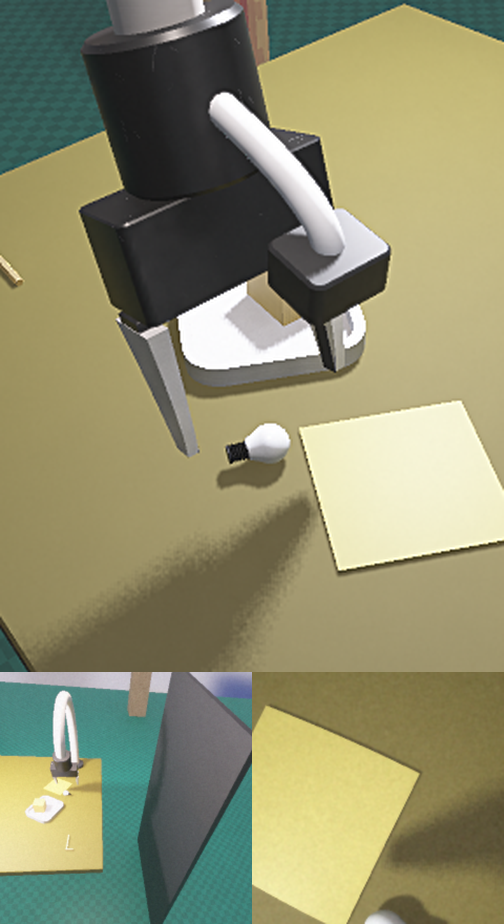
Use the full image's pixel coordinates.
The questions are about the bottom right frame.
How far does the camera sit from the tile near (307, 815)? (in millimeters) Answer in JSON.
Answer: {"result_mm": 180}
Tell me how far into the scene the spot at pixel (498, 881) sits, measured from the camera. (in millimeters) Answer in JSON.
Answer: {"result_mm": 173}
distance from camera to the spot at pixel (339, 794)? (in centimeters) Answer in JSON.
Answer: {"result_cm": 17.9}
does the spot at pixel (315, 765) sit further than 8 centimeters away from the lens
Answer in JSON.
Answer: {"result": true}
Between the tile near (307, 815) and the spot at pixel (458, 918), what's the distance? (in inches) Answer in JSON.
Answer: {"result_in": 4.3}
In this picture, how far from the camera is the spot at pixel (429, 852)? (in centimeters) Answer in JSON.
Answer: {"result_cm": 17.6}
